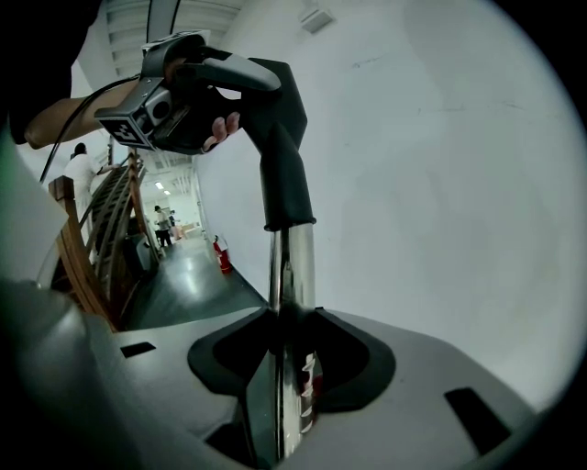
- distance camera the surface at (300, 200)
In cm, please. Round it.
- 10cm.
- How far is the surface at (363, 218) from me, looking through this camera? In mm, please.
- 297mm.
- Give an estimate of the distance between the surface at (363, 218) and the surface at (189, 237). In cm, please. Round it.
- 441cm.
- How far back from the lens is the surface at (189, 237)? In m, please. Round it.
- 3.40m.
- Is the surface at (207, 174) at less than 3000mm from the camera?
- Yes.
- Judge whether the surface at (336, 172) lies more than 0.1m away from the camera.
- Yes.
